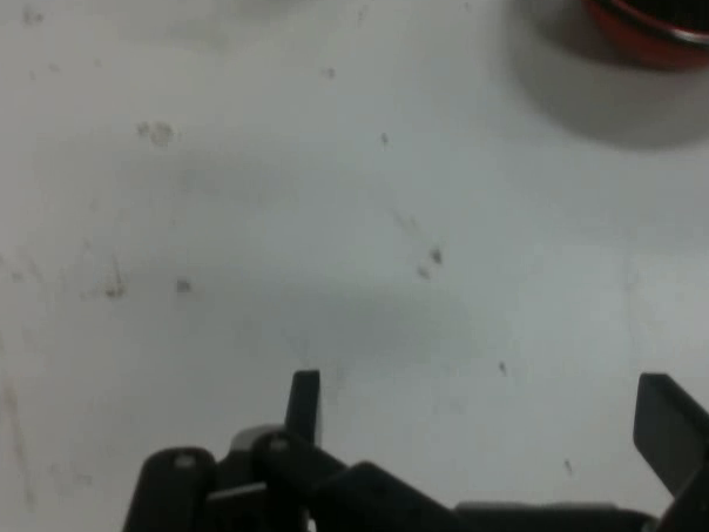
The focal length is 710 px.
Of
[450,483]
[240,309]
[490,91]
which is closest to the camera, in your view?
[450,483]

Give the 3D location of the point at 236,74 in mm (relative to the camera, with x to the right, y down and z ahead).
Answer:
(-70, -114, 422)

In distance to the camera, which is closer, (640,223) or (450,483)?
(450,483)

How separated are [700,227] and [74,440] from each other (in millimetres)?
331

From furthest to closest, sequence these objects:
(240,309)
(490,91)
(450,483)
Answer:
1. (490,91)
2. (240,309)
3. (450,483)

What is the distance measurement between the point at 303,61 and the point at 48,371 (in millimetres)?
223

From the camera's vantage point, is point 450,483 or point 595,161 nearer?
point 450,483

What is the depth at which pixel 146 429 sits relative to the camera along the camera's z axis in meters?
0.34

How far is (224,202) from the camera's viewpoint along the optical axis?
1.275 ft

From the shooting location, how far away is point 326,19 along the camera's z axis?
1.431 ft

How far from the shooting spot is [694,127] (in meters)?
0.40

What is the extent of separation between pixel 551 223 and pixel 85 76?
28.3cm

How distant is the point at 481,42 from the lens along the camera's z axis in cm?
42.5

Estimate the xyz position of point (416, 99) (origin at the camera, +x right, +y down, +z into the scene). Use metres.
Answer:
(0.036, -0.097, 0.411)

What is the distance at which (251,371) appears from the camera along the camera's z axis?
351 mm

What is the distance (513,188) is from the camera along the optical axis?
385 millimetres

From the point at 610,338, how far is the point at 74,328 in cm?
26.8

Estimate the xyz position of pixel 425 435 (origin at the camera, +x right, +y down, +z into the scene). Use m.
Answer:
(0.033, 0.080, 0.336)

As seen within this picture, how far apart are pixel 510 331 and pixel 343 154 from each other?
0.441 feet

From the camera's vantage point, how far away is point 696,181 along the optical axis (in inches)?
15.05

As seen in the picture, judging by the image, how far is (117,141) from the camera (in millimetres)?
407

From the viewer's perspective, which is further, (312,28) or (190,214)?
(312,28)

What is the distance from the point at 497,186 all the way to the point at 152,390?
20.8cm
